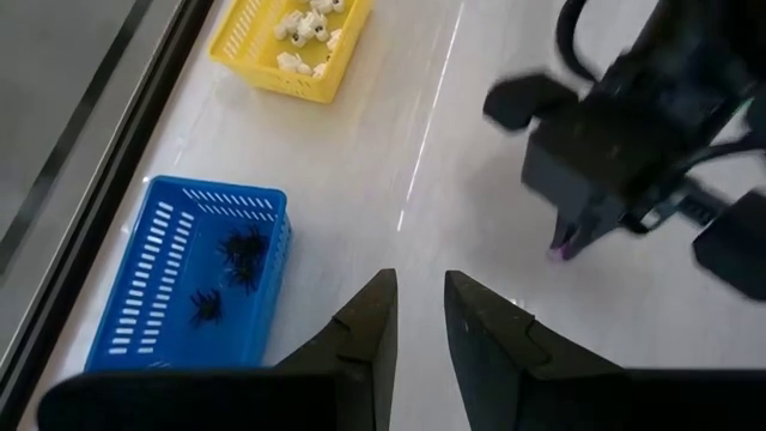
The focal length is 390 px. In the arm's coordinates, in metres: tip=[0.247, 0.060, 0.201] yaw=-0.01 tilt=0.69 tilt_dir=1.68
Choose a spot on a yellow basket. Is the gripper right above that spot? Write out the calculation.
Yellow basket: at (245, 48)
Spot straight below the gripper: (426, 331)
Gap right in the image: about -0.163 m
Gap up in the image: about 0.256 m
Image right, in the arm's axes = (cos(yaw), sin(yaw)) = (cos(-0.01), sin(-0.01)) = (1.000, -0.010)
Image up, in the arm's axes = (-sin(yaw), cos(yaw)) = (0.010, 1.000)
Move = gap right * image right + gap up * image up = -0.163 * (1.000, -0.010) + 0.256 * (0.010, 1.000) = (-0.160, 0.258) m
New position = tip + move = (0.247, 0.060) + (-0.160, 0.258) = (0.087, 0.318) m
Length of the move = sqrt((-0.160)^2 + 0.258^2) = 0.304 m
Lined up (within 0.02 m)? 0.304 >= 0.02, so no
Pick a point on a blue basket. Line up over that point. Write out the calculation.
Blue basket: at (195, 210)
Spot straight below the gripper: (426, 331)
Gap right in the image: about -0.197 m
Gap up in the image: about 0.101 m
Image right, in the arm's axes = (cos(yaw), sin(yaw)) = (cos(-0.01), sin(-0.01)) = (1.000, -0.010)
Image up, in the arm's axes = (-sin(yaw), cos(yaw)) = (0.010, 1.000)
Move = gap right * image right + gap up * image up = -0.197 * (1.000, -0.010) + 0.101 * (0.010, 1.000) = (-0.196, 0.103) m
New position = tip + move = (0.247, 0.060) + (-0.196, 0.103) = (0.051, 0.163) m
Length of the move = sqrt((-0.196)^2 + 0.103^2) = 0.221 m
Already lined up (within 0.02 m)? 0.221 >= 0.02, so no
